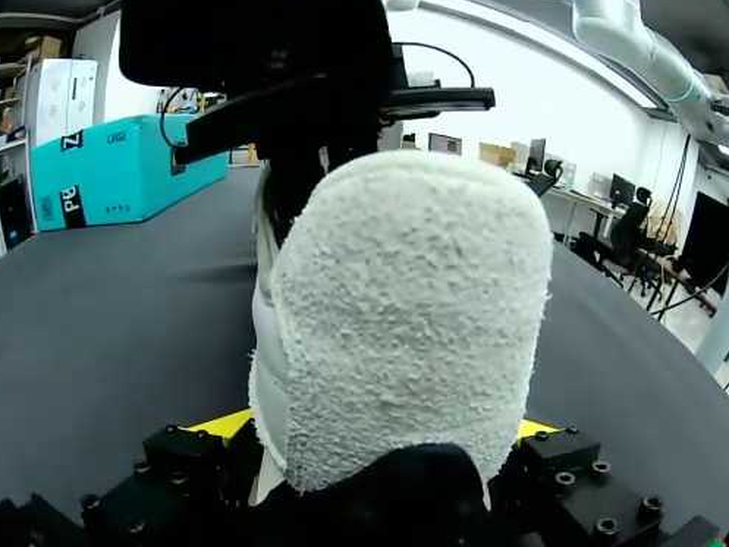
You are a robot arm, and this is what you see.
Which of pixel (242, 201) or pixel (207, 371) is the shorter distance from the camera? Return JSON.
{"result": "pixel (207, 371)"}
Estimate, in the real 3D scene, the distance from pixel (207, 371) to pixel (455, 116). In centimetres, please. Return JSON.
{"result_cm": 340.7}
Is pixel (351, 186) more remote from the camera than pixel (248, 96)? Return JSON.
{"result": false}
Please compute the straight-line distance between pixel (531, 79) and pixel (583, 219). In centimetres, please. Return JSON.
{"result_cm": 197.8}
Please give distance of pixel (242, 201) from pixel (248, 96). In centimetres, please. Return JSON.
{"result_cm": 41.5}
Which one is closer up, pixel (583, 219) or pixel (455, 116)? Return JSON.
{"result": "pixel (455, 116)"}
